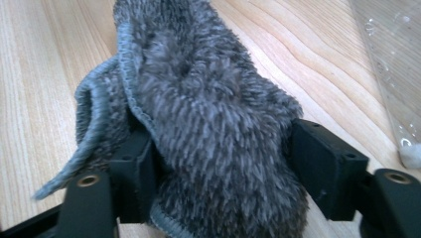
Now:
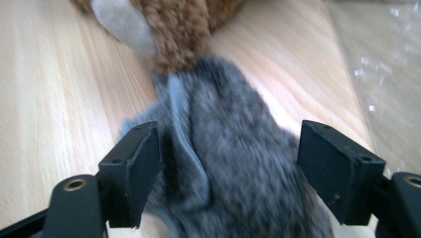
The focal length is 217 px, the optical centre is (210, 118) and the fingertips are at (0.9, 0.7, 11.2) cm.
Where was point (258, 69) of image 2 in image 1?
[244, 20]
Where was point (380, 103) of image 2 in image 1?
[392, 51]
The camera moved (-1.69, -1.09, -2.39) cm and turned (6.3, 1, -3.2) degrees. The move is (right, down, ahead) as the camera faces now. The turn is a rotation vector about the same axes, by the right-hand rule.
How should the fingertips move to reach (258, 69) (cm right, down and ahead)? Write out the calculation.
Same point in image 1: (244, 20)
Lens distortion: small
Without the rotation = (244, 20) rotated by (-6.3, -1, 3.2) degrees = (243, 50)
Parallax in y = 50 - 69 = -19 px
Pixels from centre = 50 - 118 = -68 px
Depth = (focal length · move down - pixels from centre · move ahead) / parallax = (217 · (-1.09) - (-68) · (-2.39)) / (-19) = (-236.53 - 162.52) / (-19) = -399.05 / (-19) = 21.0 cm
Right of the camera = (x - centre x) · depth / focal length = (258 - 210) · 21.0 / 217 = 4.6 cm
Down from the camera = (y - centre y) · depth / focal length = (69 - 118) · 21.0 / 217 = -4.7 cm
From the fingertips = (right, down, depth) - fingertips = (4.6, -4.7, 21.0) - (0.9, 0.7, 11.2) = (3.7, -5.4, 9.8) cm
If I closed now, would that point be between the fingertips? no
